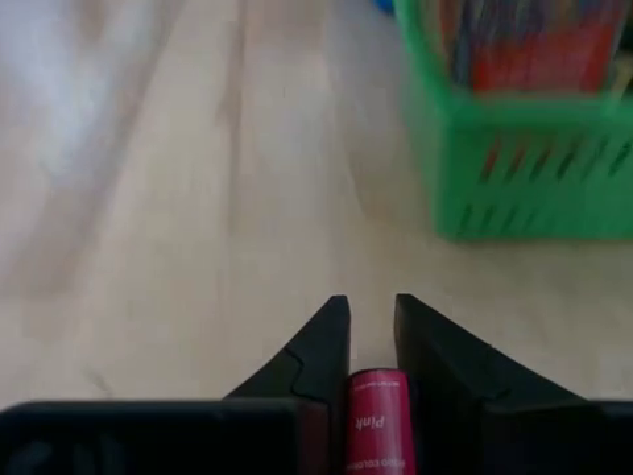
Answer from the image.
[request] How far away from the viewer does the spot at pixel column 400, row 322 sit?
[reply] roughly 9.3 cm
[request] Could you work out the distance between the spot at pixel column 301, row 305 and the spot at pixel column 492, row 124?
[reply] roughly 7.4 cm
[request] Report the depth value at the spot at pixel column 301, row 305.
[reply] roughly 13.0 cm
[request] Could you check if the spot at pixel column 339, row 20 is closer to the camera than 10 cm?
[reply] no
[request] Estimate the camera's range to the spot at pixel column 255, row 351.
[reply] roughly 11.9 cm
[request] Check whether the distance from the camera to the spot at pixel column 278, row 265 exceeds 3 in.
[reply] yes
